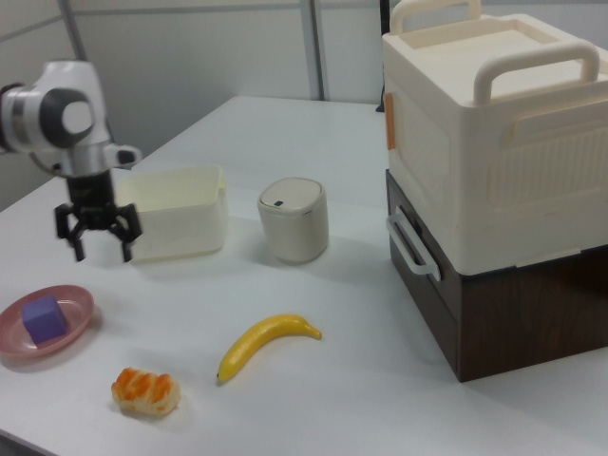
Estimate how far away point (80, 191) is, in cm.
96.6
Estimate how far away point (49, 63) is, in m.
0.902
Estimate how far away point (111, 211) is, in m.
0.999
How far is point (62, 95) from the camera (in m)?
0.850
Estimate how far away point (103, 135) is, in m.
0.961
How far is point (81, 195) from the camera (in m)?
0.968
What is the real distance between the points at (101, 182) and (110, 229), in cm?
8.4
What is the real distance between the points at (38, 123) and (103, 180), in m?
0.169
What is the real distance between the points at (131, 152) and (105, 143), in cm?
4.6
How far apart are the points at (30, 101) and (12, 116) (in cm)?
3.5
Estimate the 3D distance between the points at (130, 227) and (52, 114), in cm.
24.2
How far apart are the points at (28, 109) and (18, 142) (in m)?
0.056
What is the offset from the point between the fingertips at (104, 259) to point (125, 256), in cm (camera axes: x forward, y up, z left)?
-2.3, 0.6, -4.5
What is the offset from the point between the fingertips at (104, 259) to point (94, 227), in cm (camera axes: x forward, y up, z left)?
-3.2, 5.9, 0.7
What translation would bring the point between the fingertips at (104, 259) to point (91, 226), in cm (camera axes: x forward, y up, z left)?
-3.2, 6.0, 1.2
